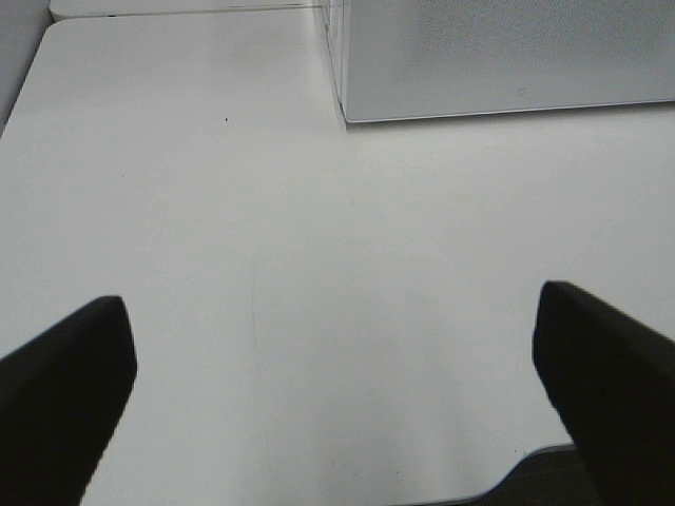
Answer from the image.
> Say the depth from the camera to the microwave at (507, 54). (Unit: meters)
0.493 meters.
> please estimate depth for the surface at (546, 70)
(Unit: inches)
20.1 inches.
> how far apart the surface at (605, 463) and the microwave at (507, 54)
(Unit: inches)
18.1 inches.
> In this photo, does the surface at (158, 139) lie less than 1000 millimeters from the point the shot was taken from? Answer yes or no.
Yes.
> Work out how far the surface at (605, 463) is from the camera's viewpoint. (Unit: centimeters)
9.8 centimeters.
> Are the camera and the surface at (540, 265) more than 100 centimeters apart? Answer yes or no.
No.
